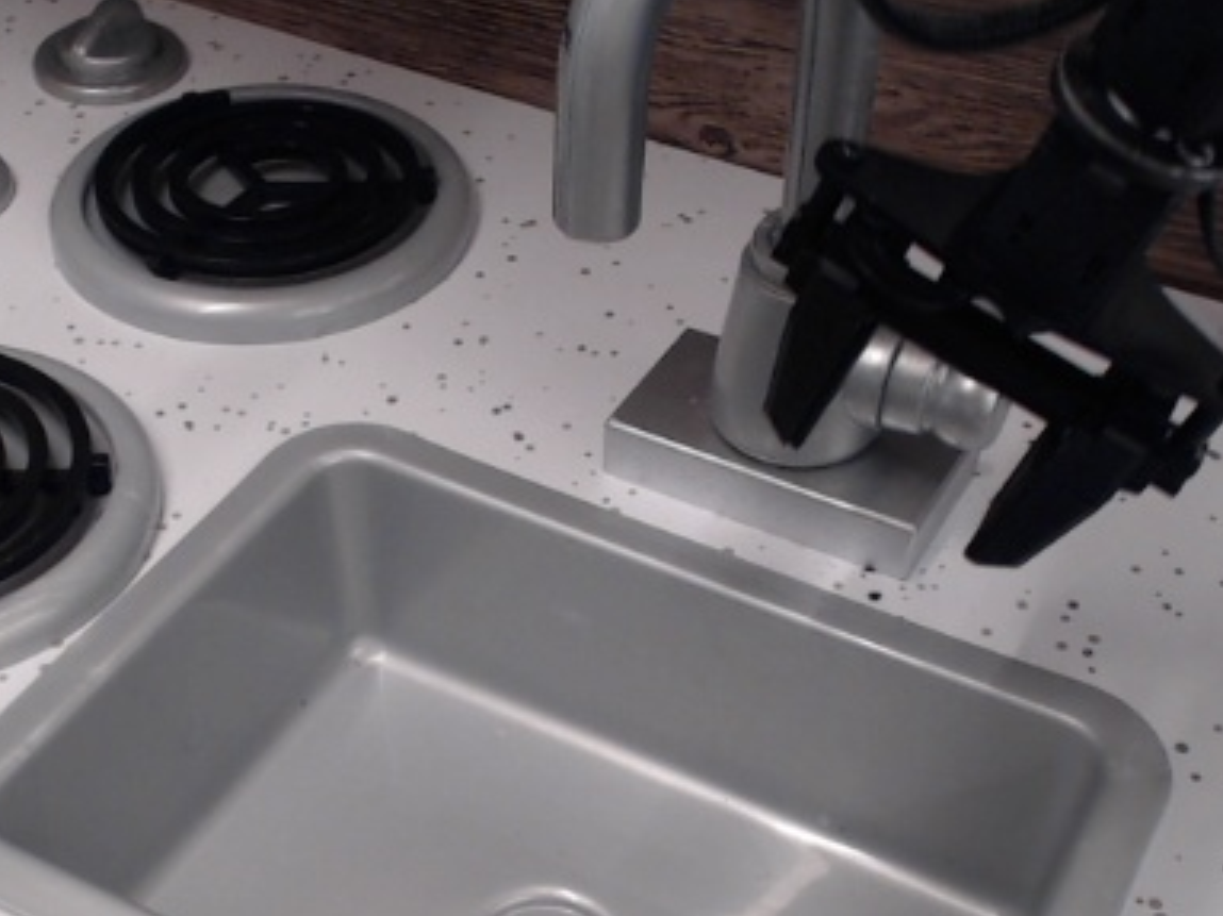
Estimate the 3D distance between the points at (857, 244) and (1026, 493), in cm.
6.6
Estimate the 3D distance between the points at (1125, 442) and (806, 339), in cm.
7.0
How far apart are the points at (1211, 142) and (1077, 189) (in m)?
0.03
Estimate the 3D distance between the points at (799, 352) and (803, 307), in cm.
1.1
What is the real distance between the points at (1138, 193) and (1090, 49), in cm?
2.8
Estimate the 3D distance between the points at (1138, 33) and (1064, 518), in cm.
10.9
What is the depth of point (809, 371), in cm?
42.5
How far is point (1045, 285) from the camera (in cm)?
38.8
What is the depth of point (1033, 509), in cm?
42.3
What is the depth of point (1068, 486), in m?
0.41
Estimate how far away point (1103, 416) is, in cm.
40.6
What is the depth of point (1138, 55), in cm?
35.2
